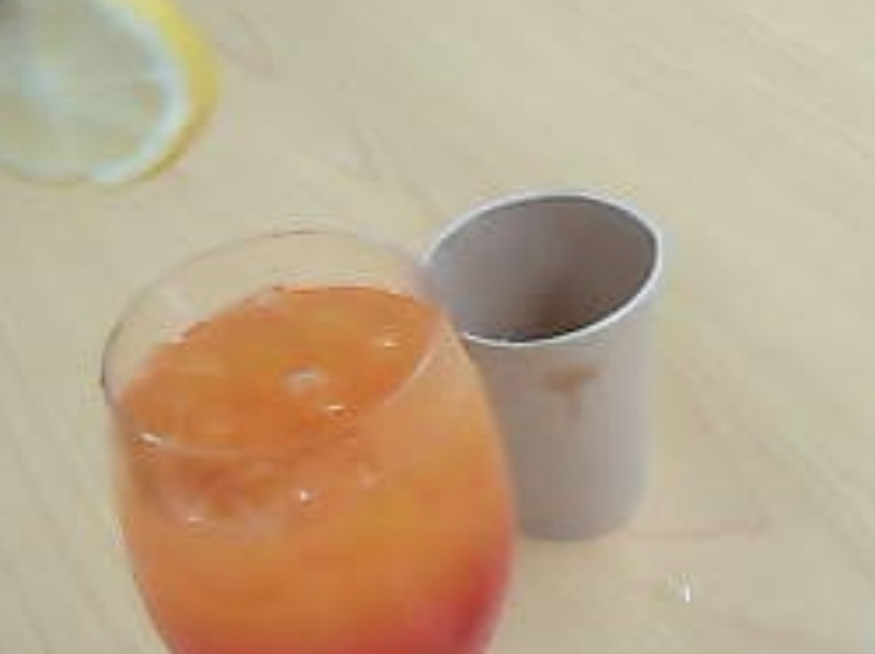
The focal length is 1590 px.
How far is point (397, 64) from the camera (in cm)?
77.8
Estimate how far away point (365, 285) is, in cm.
32.2
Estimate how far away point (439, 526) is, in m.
0.29
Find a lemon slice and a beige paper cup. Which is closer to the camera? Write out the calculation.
Lemon slice: pixel (85, 75), depth ≈ 26.0 cm
Beige paper cup: pixel (544, 274), depth ≈ 52.0 cm
Compare the depths: 26.0 < 52.0
Answer: lemon slice
